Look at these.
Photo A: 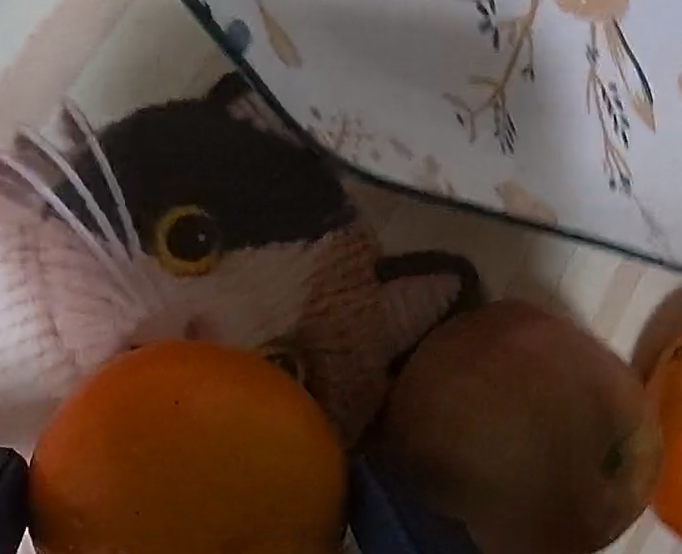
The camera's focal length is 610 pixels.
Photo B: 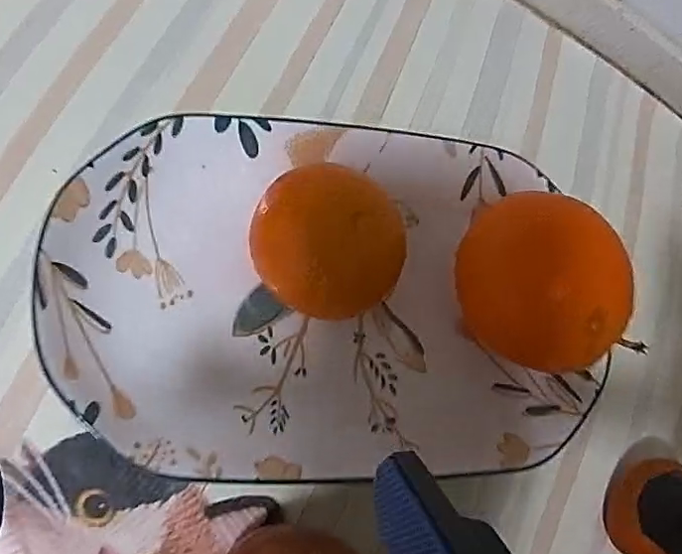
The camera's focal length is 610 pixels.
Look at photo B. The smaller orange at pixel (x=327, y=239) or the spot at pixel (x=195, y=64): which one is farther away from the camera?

spot at pixel (x=195, y=64)

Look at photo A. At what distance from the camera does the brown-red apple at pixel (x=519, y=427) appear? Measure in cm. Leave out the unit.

12

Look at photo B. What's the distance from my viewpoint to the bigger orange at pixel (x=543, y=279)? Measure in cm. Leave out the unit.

24

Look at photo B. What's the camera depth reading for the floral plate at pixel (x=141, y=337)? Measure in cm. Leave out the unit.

25

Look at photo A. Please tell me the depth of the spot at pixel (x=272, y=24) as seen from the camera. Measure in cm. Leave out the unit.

13

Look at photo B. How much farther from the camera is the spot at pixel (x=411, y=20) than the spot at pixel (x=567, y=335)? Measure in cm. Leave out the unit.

11

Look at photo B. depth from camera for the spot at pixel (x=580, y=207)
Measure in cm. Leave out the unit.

25

